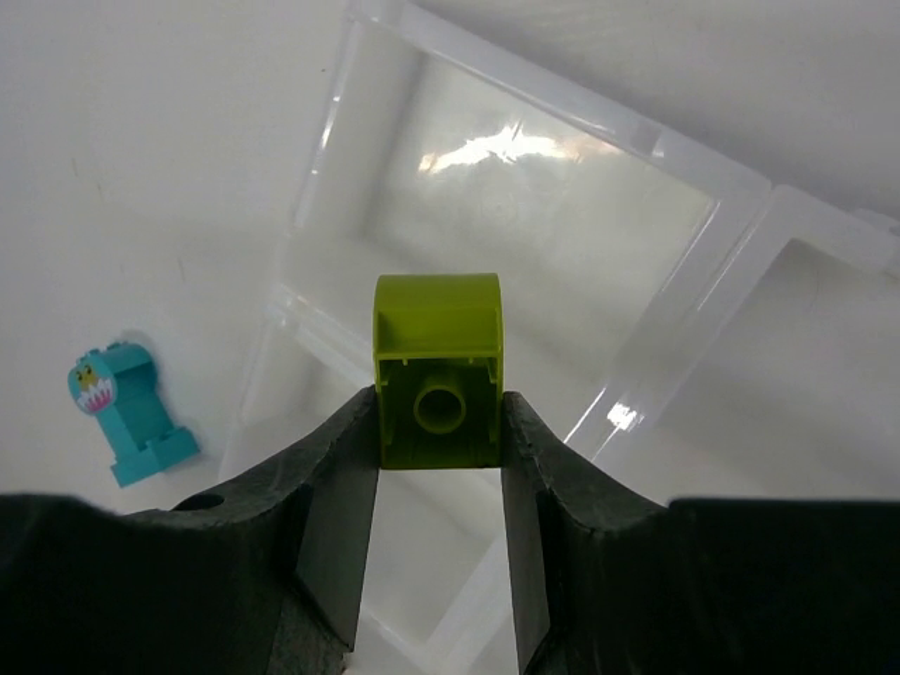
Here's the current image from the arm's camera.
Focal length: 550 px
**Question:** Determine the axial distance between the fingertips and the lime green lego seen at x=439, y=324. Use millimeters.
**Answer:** 8 mm

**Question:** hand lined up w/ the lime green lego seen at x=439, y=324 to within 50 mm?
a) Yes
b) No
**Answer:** a) Yes

